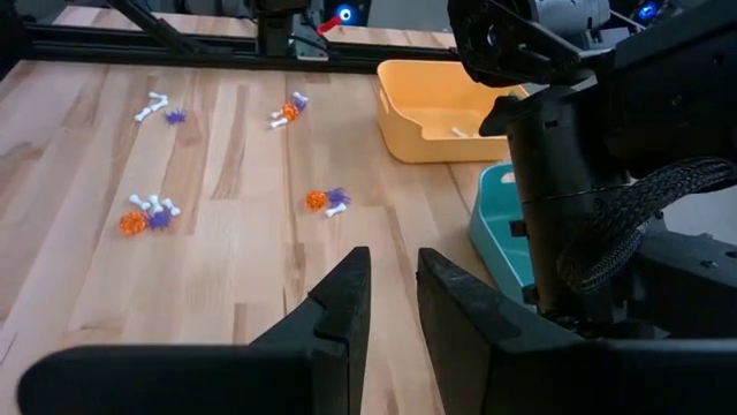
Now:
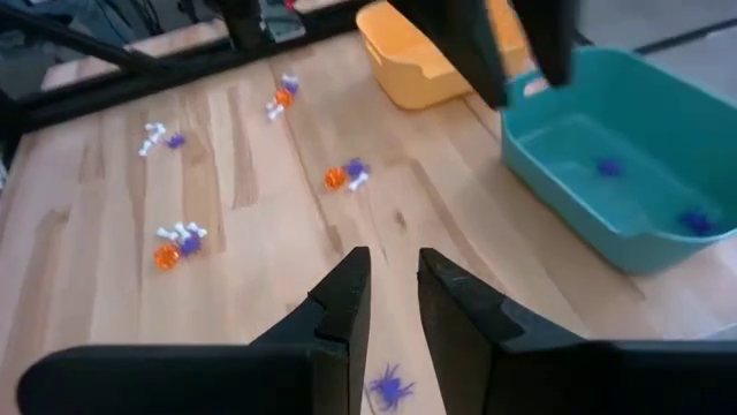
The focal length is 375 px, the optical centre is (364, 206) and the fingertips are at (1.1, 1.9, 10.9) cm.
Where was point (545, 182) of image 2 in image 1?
[498, 261]
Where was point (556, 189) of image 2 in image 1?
[505, 269]
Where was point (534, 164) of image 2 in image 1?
[493, 242]
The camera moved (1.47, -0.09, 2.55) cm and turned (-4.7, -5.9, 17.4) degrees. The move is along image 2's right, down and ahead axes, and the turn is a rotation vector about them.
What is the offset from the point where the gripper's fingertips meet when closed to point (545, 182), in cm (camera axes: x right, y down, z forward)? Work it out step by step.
In image 1: (498, 261)
Lens distortion: small
Without the rotation = (498, 261) rotated by (4.7, 5.9, -17.4) degrees = (548, 182)
Shift in x = 548 − 545 = 3 px, too small to triangulate
Depth ≈ 32.7 cm
Right of the camera = (x − centre x) × depth ÷ focal length = (545 − 364) × 32.7 ÷ 375 = 15.8 cm
Down from the camera = (y − centre y) × depth ÷ focal length = (182 − 206) × 32.7 ÷ 375 = -2.1 cm
From the fingertips = (right, down, depth) − fingertips = (15.8, -2.1, 32.7) − (1.1, 1.9, 10.9) = (14.7, -4.0, 21.8) cm
Between the fingers? no
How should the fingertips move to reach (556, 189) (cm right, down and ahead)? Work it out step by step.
In image 1: (505, 269)
Lens distortion: small
Without the rotation = (505, 269) rotated by (4.7, 5.9, -17.4) degrees = (558, 188)
Shift in x = 558 − 556 = 2 px, too small to triangulate
Depth ≈ 31.5 cm
Right of the camera ≈ 16.3 cm
Down from the camera ≈ -1.4 cm
From the fingertips = (right, down, depth) − fingertips = (16.3, -1.4, 31.5) − (1.1, 1.9, 10.9) = (15.2, -3.3, 20.6) cm
Between the fingers? no
